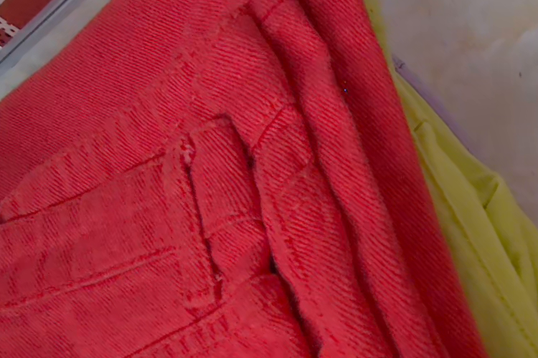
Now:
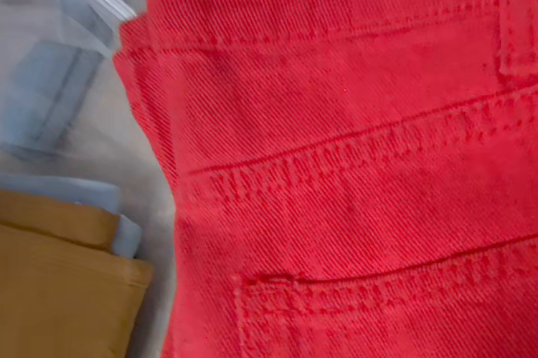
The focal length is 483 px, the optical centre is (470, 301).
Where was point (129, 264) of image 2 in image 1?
out of view
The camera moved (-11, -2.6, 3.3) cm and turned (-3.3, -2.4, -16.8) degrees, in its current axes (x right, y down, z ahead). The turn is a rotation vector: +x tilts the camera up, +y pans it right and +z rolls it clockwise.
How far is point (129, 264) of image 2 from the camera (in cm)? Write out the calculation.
Match in image 1: out of view, so can't triangulate
Depth ≈ 32.1 cm
